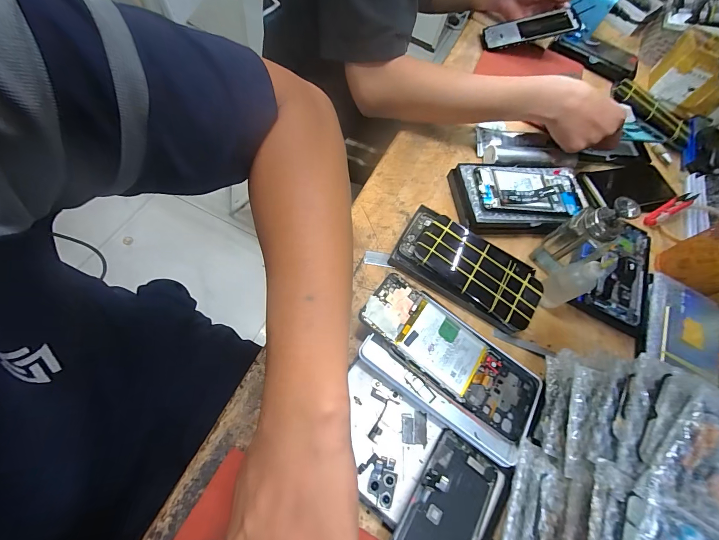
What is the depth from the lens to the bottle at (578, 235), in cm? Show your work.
Edge pixels: (542, 270), (633, 200)
Actual size across the line of sight ≈ 14.2 cm
Size in the image = √((633 − 542)² + (270 − 200)²) = 115 px
Focal length ≈ 330 px
Depth = focal length × actual size / size in the image = 330 × 14.2 / 115 = 40.7 cm
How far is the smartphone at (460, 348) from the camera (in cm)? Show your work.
Edge pixels: (371, 295), (530, 415)
Actual size across the line of sight ≈ 21.0 cm
Size in the image = √((530 − 371)² + (415 − 295)²) = 199 px
Depth = focal length × actual size / size in the image = 330 × 21.0 / 199 = 34.8 cm
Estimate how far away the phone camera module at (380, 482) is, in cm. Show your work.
Edge pixels: (387, 458), (376, 506)
Actual size across the line of sight ≈ 4.6 cm
Size in the image = √((387 − 376)² + (506 − 458)²) = 49 px
Depth = focal length × actual size / size in the image = 330 × 4.6 / 49 = 31.0 cm
